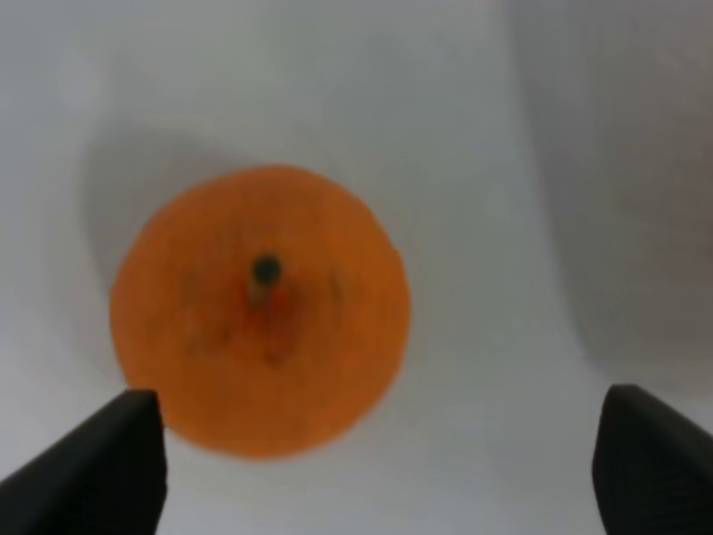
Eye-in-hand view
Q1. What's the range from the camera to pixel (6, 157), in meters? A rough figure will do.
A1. 0.20m

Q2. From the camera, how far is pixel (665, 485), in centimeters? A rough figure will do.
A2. 10cm

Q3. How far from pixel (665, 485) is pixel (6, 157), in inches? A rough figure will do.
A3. 7in

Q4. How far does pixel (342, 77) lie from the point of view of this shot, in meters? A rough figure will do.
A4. 0.21m

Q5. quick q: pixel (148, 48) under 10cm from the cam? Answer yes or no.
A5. No

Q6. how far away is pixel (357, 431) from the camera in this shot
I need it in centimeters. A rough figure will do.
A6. 20cm

